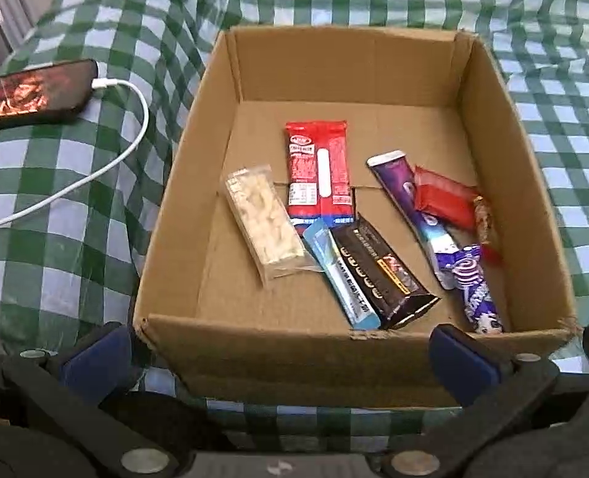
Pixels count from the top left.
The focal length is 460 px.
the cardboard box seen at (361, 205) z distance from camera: 42.8 cm
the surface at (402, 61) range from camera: 45.7 cm
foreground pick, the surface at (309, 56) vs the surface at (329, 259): the surface at (329, 259)
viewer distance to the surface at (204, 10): 59.5 cm
